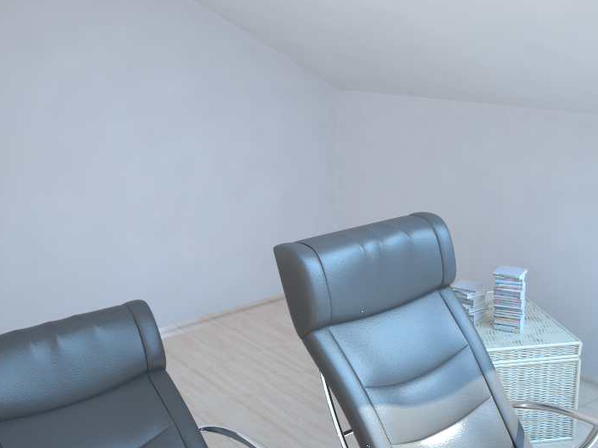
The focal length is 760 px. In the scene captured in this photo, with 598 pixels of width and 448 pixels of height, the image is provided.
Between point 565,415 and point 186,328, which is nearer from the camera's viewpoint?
point 565,415

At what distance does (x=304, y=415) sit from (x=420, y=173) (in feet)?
6.11

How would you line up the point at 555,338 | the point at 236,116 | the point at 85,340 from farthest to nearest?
the point at 236,116, the point at 555,338, the point at 85,340

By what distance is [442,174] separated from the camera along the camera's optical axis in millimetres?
4871

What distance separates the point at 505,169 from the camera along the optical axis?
14.7 feet

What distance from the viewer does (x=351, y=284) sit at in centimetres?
264

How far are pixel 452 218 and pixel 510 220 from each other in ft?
1.50

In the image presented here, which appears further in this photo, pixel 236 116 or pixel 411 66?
pixel 236 116

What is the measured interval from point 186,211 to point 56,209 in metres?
0.86

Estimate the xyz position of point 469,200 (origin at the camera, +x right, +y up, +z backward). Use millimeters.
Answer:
(1069, 148, -4734)

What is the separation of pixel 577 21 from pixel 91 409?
2.34 meters

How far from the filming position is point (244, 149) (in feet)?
16.9

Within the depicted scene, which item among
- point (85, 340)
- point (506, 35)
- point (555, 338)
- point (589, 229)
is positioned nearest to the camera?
point (85, 340)

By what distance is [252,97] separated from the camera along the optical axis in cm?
511

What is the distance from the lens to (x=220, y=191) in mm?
5101

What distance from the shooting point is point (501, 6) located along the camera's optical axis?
307 cm

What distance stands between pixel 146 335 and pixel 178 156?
2185 mm

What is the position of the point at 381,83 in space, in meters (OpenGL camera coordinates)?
(0.54, 0.92, -4.92)

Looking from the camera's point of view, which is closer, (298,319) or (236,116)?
(298,319)

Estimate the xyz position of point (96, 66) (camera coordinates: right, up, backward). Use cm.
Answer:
(-118, 92, -440)

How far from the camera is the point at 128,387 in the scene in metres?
2.79

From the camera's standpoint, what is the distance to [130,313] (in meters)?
2.88

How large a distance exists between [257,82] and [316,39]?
71 centimetres
